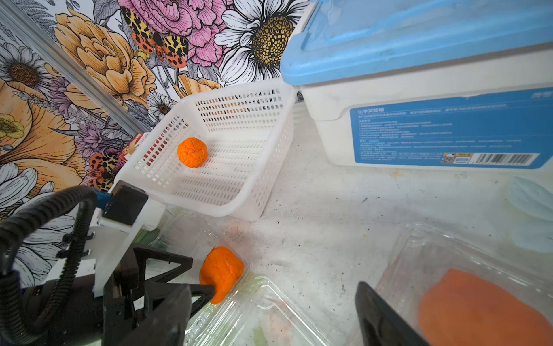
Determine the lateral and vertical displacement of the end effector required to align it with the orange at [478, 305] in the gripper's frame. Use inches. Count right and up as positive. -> 6.0, -2.1
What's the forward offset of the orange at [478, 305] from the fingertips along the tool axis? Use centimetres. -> 2.8
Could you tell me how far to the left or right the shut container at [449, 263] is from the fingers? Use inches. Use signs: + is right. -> 7.5
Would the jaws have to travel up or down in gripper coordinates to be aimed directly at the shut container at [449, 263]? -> down
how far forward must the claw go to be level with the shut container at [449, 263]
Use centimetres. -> 8.9
